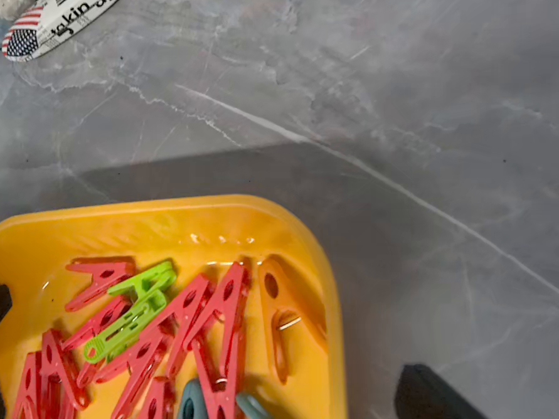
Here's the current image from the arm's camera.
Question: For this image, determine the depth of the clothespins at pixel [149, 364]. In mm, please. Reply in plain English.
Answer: Measured from the camera, the clothespins at pixel [149, 364] is 243 mm away.

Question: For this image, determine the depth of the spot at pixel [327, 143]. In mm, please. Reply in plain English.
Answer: Measured from the camera, the spot at pixel [327, 143] is 275 mm away.

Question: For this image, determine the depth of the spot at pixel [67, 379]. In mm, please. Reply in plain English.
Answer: Measured from the camera, the spot at pixel [67, 379] is 251 mm away.

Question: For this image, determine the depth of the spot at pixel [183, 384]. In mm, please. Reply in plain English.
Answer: Measured from the camera, the spot at pixel [183, 384] is 238 mm away.

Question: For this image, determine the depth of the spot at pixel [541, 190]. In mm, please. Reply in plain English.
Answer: Measured from the camera, the spot at pixel [541, 190] is 238 mm away.

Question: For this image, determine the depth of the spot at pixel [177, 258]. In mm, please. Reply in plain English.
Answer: Measured from the camera, the spot at pixel [177, 258] is 259 mm away.

